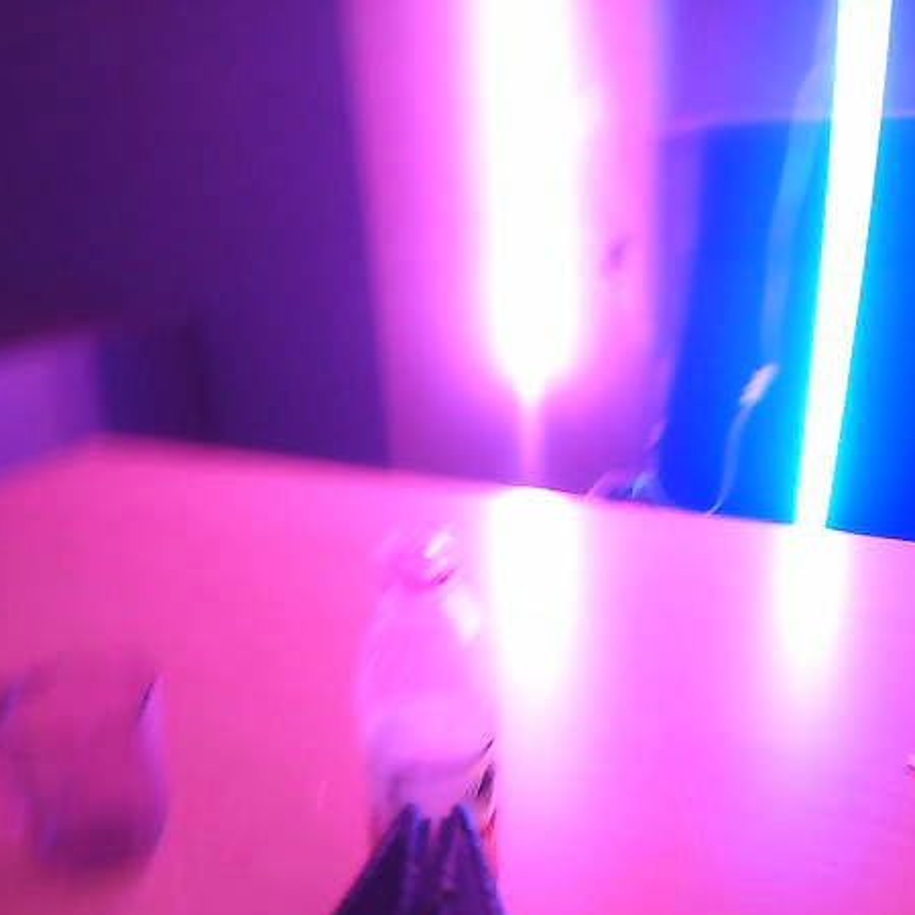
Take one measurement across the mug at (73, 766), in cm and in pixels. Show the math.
Real size ≈ 11.3 cm
Edges: (67, 659), (79, 866)
Size in pixels = √((79 - 67)² + (866 - 659)²) = 207 px
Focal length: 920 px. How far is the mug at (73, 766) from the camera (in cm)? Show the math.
Distance = focal length · real size / size in pixels = 920 · 11.3 / 207 = 50.2 cm
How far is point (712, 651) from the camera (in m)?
0.763
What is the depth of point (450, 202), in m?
1.716
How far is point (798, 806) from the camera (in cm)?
58.7
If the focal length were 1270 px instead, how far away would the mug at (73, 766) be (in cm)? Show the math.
Distance = focal length · real size / size in pixels = 1270 · 11.3 / 207 = 69.3 cm
